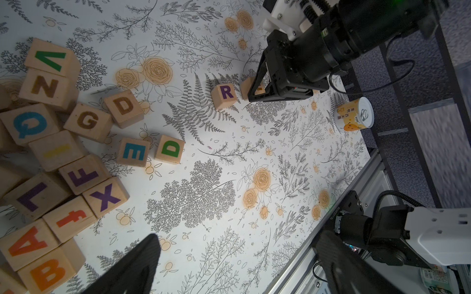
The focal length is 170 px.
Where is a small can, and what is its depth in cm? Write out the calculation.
Pixel: (354, 115)
Endpoints: (349, 102), (358, 130)
Size in the image = sqrt((358 - 349)**2 + (130 - 102)**2) = 29 px
True size ~ 7.0 cm
Distance = focal length * true size / size in the image = 170 * 7.0 / 29 = 41.0 cm
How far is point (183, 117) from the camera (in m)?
0.253
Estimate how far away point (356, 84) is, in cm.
52.4
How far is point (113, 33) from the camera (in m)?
0.223
